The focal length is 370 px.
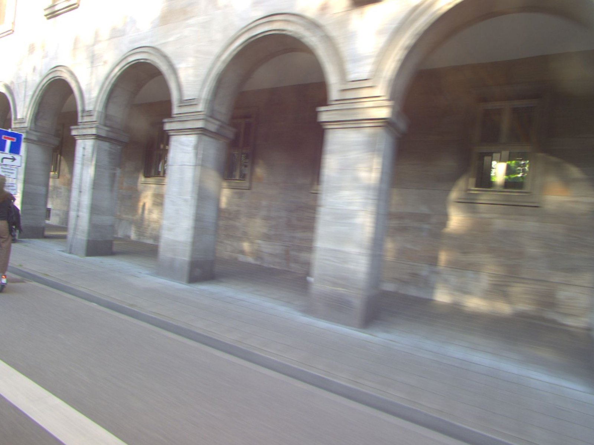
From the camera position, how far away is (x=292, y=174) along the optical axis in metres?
10.2

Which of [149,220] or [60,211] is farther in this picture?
[60,211]

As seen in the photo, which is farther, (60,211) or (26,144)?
(60,211)

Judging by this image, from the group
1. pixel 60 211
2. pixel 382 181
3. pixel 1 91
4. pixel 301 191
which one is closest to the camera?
pixel 382 181

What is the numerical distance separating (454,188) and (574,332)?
11.0 feet

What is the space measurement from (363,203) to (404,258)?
141 inches

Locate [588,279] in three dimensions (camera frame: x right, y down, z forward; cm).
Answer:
(537, 101, 671)

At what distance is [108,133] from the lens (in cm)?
925

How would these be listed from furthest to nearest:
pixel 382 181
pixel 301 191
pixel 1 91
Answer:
1. pixel 1 91
2. pixel 301 191
3. pixel 382 181

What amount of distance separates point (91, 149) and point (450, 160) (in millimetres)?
8526

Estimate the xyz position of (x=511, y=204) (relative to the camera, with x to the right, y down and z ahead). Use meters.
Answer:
(4.33, -0.35, 7.38)

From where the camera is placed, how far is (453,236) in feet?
26.0

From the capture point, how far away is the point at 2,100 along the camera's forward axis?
505 inches

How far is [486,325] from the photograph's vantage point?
20.6 ft

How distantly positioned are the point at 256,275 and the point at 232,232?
105 inches

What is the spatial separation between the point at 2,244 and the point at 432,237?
26.1 feet

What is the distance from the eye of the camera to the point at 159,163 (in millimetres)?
13079

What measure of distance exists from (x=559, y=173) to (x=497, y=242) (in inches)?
65.5

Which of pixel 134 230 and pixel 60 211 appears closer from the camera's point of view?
pixel 134 230

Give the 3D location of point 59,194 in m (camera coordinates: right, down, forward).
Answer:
(-10.66, -1.23, 16.53)

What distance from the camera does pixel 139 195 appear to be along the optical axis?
13.6 metres

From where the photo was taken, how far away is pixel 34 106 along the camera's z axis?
1081 centimetres

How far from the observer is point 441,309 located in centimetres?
727
